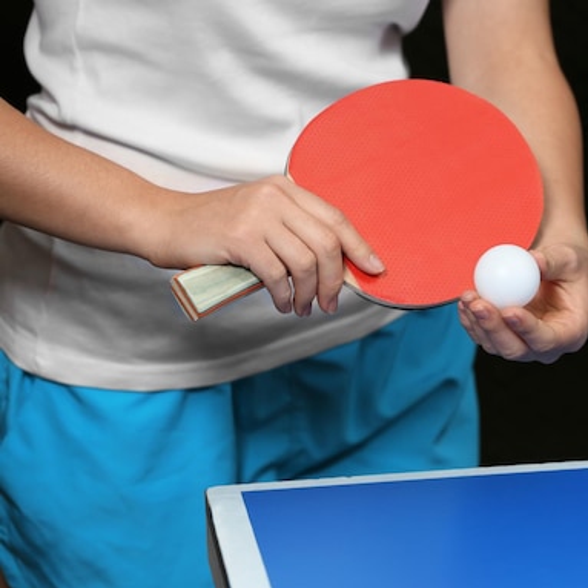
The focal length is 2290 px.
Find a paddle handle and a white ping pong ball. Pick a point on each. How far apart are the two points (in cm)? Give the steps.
Paddle handle: at (212, 287), depth ≈ 138.0 cm
White ping pong ball: at (507, 275), depth ≈ 140.2 cm
Offset across the image ≈ 17.8 cm
Depth offset = 140.2 − 138.0 = 2.2 cm
Straight-line distance = √(offset across the image² + depth offset²) = √(17.8² + 2.2²) = 17.9 cm
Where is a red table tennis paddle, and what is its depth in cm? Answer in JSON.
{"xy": [404, 191], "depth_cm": 148.5}
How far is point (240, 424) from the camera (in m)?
1.611
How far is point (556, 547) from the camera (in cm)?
137.9
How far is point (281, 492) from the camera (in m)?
1.408
